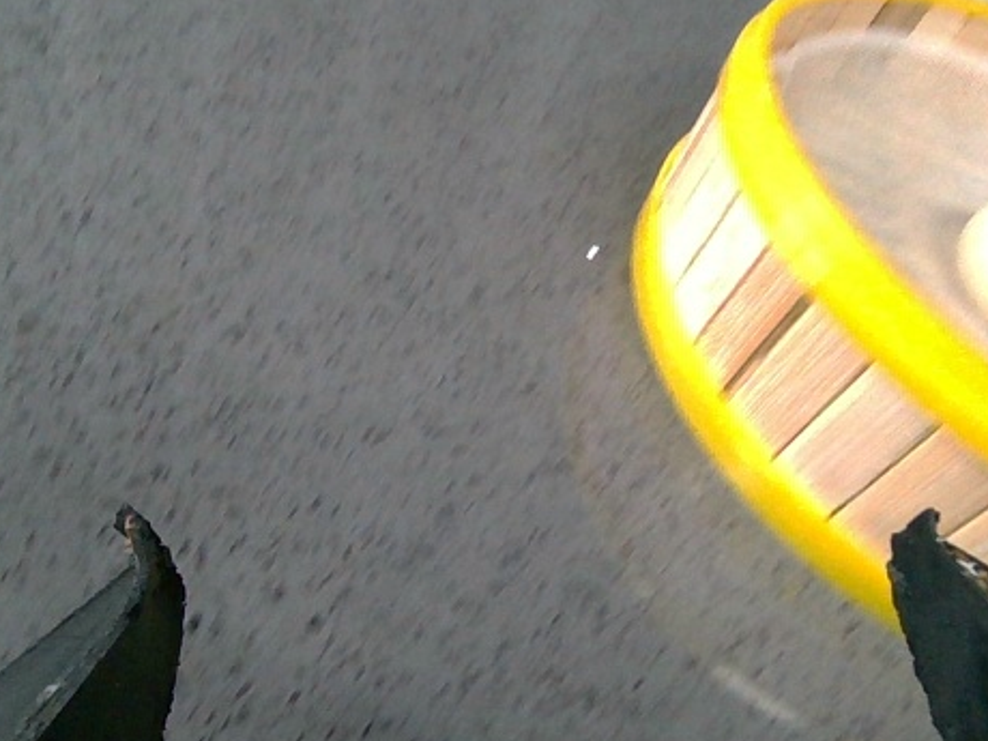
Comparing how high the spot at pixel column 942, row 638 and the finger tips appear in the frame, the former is lower.
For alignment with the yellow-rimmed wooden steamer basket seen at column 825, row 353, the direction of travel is right.
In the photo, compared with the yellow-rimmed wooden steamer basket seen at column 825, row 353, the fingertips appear lower.
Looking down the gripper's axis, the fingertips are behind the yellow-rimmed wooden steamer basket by 0.082 m.
